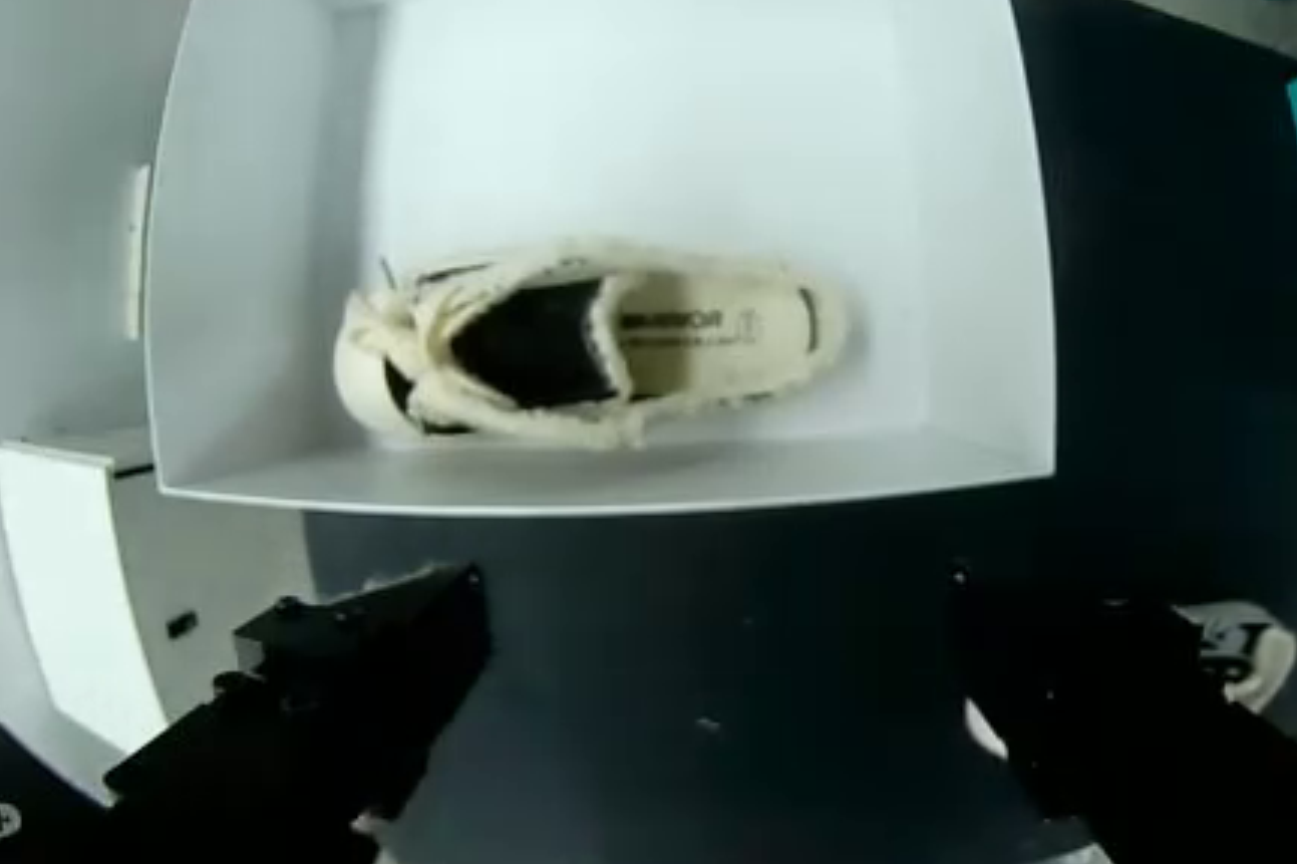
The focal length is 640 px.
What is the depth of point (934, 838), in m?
0.35
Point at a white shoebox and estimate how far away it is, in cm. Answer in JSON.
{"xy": [705, 22], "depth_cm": 33.8}
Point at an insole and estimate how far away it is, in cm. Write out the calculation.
Location: (717, 335)
Edges: (716, 278), (716, 392)
Apparent size = 392 - 278 = 114 px
True size ≈ 5.6 cm
Distance = focal length * true size / apparent size = 640 * 5.6 / 114 = 31.4 cm
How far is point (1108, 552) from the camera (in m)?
0.34
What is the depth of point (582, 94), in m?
0.34
